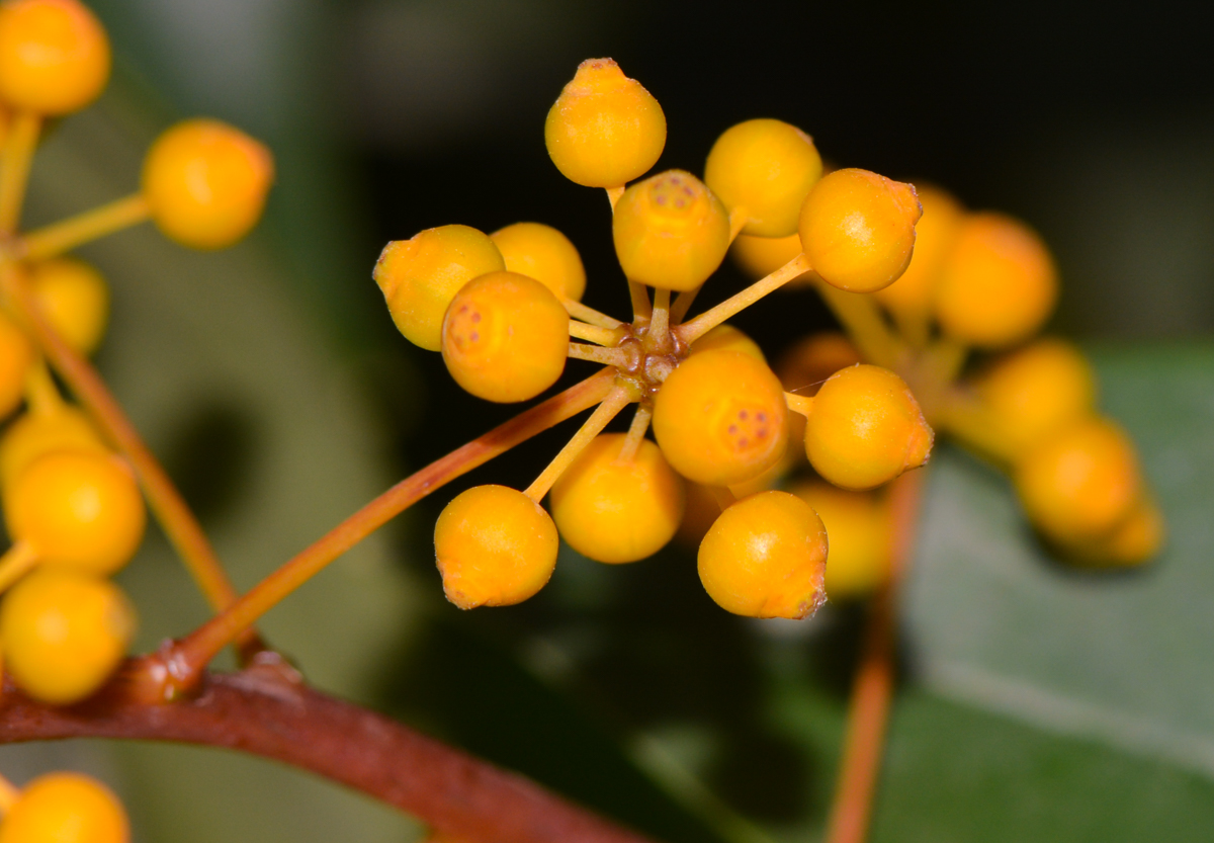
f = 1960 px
true width of the umbel of berries at pixel (661,355): 2.1 cm
estimated depth of the umbel of berries at pixel (661,355): 7.4 cm
the reddish-brown stem at pixel (352,532) tip-to-tip length: 2.2 cm
